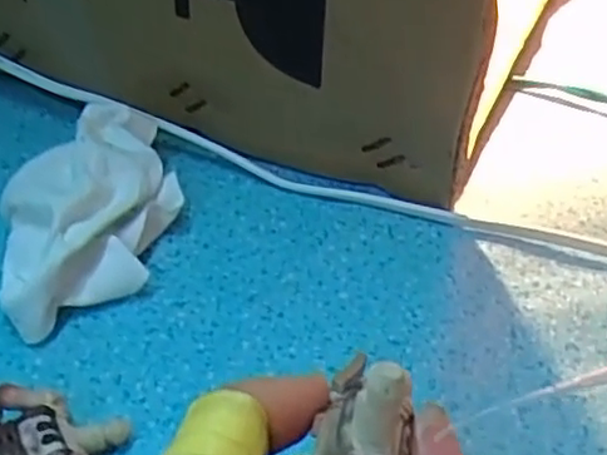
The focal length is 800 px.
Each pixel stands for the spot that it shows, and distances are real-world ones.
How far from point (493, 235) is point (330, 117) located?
73 mm

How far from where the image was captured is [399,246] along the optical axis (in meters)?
0.287

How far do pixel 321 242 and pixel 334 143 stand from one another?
0.132 feet

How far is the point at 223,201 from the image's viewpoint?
11.89 inches

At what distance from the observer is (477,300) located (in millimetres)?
267

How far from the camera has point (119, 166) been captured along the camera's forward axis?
0.899ft

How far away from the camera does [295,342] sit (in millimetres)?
251

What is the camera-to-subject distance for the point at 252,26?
0.913 feet

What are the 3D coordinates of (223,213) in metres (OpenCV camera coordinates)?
(-0.029, -0.005, 0.297)

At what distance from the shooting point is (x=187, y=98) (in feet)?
1.042

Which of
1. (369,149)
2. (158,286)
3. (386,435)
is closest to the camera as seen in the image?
(386,435)

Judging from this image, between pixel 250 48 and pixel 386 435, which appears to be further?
pixel 250 48

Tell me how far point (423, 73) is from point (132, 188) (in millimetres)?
104

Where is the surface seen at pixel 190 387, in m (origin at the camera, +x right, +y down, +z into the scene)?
(-0.033, 0.047, 0.236)

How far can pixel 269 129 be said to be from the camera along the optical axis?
1.010ft

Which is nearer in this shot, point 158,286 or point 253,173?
point 158,286

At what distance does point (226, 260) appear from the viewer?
0.279 m

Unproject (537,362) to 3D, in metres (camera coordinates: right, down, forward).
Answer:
(0.073, 0.042, 0.247)

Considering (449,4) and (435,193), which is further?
(435,193)

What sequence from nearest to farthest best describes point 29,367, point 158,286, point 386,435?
point 386,435 < point 29,367 < point 158,286

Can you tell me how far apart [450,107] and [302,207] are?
0.068 m

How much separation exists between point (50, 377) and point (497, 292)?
0.145 meters
